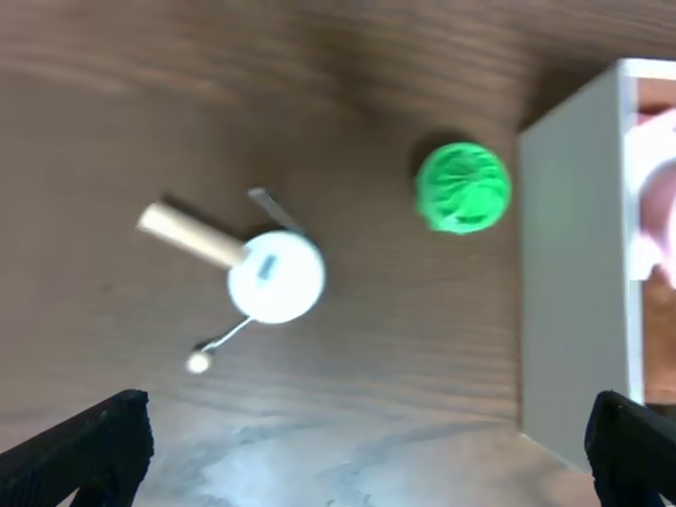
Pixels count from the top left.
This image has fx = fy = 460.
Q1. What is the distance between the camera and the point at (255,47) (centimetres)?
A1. Estimated at 28.0 centimetres.

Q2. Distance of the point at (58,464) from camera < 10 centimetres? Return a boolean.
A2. True

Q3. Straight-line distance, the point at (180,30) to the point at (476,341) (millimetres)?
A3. Approximately 258 millimetres.

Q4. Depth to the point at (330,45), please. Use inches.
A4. 11.2 inches.

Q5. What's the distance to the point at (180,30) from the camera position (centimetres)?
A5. 27.7 centimetres, roughly.

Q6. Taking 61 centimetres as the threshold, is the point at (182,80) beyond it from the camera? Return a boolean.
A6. False

